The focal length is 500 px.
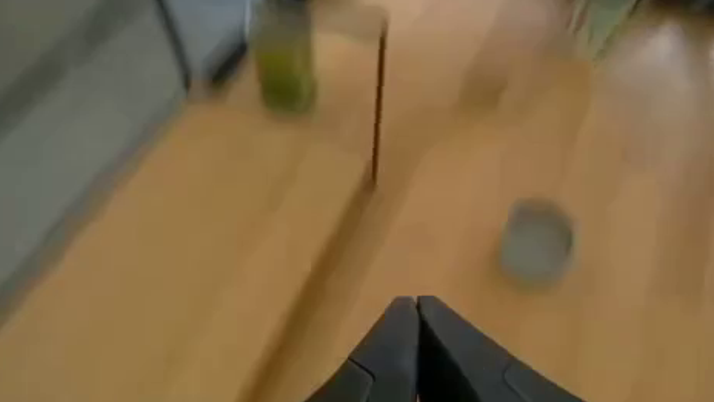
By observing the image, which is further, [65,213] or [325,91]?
[65,213]

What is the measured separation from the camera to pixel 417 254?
455 mm

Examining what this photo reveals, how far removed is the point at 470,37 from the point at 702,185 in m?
0.311

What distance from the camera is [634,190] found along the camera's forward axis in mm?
500

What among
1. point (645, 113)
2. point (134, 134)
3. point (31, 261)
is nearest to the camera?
point (645, 113)

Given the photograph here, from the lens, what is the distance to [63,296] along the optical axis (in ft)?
1.246

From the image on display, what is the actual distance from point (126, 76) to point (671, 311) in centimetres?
184.5

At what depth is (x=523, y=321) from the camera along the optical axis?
0.420 metres

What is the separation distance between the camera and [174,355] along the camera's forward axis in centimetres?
35.6

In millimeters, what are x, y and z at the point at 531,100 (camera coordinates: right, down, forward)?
(199, -113, 570)

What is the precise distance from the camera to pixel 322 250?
408 mm

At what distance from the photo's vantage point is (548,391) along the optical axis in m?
0.063

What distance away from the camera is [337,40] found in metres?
0.621

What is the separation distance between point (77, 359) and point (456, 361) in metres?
0.365

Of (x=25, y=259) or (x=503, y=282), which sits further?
(x=25, y=259)

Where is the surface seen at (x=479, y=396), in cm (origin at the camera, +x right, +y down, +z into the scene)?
(1.6, 2.5, 6.2)

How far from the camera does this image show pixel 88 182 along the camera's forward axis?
5.043ft

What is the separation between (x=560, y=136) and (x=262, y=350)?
0.386m

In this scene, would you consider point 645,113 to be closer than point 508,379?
No

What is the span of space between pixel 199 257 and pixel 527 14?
1.708ft

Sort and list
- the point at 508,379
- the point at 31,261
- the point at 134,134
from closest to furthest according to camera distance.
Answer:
1. the point at 508,379
2. the point at 31,261
3. the point at 134,134

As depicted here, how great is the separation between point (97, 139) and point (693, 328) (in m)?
1.690

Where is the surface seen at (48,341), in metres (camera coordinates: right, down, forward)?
(-0.227, 0.103, 0.360)
